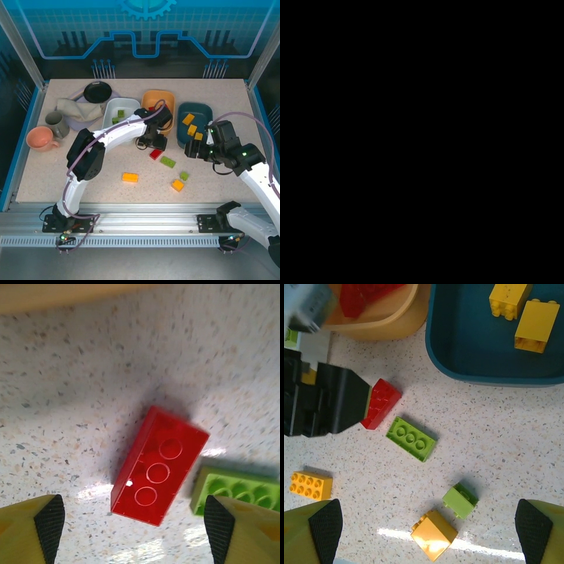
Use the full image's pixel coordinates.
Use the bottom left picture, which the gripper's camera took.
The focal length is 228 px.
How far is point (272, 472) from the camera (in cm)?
15.8
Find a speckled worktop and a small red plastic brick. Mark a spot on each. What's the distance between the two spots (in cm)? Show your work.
Speckled worktop: pixel (32, 430), depth ≈ 13.6 cm
Small red plastic brick: pixel (159, 465), depth ≈ 12.5 cm
Offset in the image plane ≈ 7.7 cm
Depth offset = 13.6 − 12.5 = 1.1 cm
Straight-line distance = √(offset in the image plane² + depth offset²) = √(7.7² + 1.1²) = 7.8 cm
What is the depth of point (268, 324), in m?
0.13
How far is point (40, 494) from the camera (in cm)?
14.9
